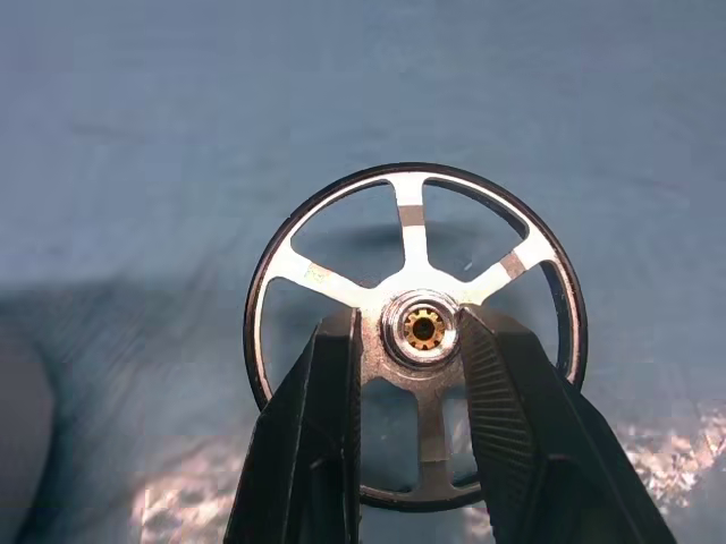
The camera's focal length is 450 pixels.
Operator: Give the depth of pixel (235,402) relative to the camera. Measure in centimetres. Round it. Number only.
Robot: 14
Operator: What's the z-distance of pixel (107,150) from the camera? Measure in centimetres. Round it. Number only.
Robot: 18
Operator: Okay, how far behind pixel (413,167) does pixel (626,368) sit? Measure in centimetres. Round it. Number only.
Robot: 4
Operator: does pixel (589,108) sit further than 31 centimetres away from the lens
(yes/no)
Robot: no
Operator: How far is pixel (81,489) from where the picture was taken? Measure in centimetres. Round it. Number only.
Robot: 13
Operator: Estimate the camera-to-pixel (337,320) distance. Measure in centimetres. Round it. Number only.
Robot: 9
